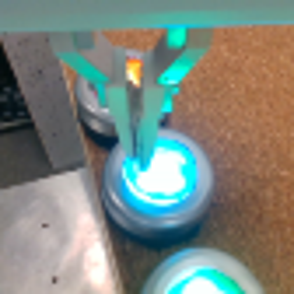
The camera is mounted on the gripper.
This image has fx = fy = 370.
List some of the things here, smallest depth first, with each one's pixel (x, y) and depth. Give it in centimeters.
round silver push light: [190, 271], 18.9 cm
round silver push light: [162, 201], 20.9 cm

